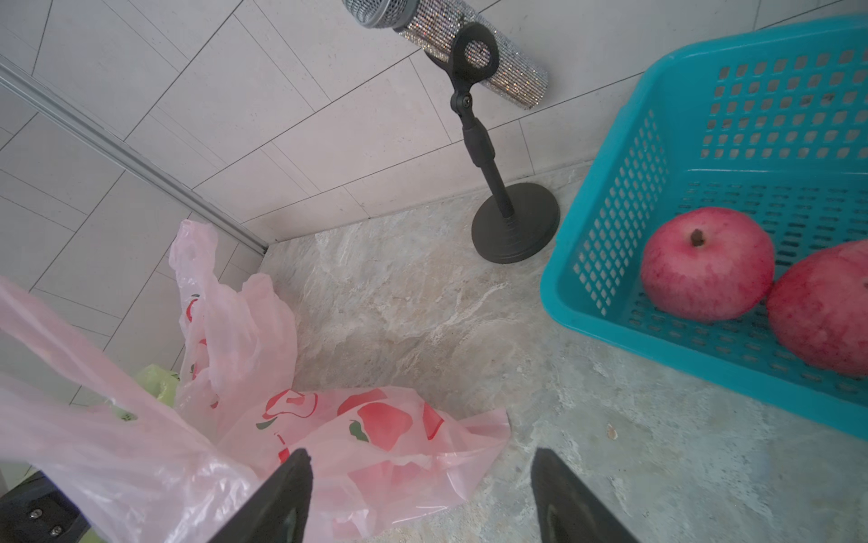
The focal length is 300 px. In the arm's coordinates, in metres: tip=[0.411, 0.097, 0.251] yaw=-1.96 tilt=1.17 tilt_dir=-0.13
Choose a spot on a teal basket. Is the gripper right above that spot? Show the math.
Teal basket: at (739, 129)
Going straight down, the gripper lands at: (567, 499)
Error right in the image ≈ 0.223 m
Error up in the image ≈ 0.254 m
Image right, in the arm's axes = (cos(yaw), sin(yaw)) = (cos(-1.96), sin(-1.96)) = (-0.379, -0.925)
Image up, in the arm's axes = (-sin(yaw), cos(yaw)) = (0.925, -0.379)
Move = error right × image right + error up × image up = 0.223 × (-0.379, -0.925) + 0.254 × (0.925, -0.379) = (0.150, -0.303) m
New position = tip + move = (0.411, 0.097) + (0.150, -0.303) = (0.561, -0.206) m
Length of the move = √(0.150² + (-0.303)²) = 0.338 m
Lined up (within 0.02 m)? 0.338 ≥ 0.02, so no
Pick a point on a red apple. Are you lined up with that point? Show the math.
Red apple: at (709, 253)
Going straight down, the gripper lands at: (567, 499)
Error right in the image ≈ 0.145 m
Error up in the image ≈ 0.131 m
Image right, in the arm's axes = (cos(yaw), sin(yaw)) = (cos(-1.96), sin(-1.96)) = (-0.379, -0.925)
Image up, in the arm's axes = (-sin(yaw), cos(yaw)) = (0.925, -0.379)
Move = error right × image right + error up × image up = 0.145 × (-0.379, -0.925) + 0.131 × (0.925, -0.379) = (0.066, -0.184) m
New position = tip + move = (0.411, 0.097) + (0.066, -0.184) = (0.477, -0.087) m
Length of the move = √(0.066² + (-0.184)²) = 0.195 m
Lined up (within 0.02 m)? 0.195 ≥ 0.02, so no
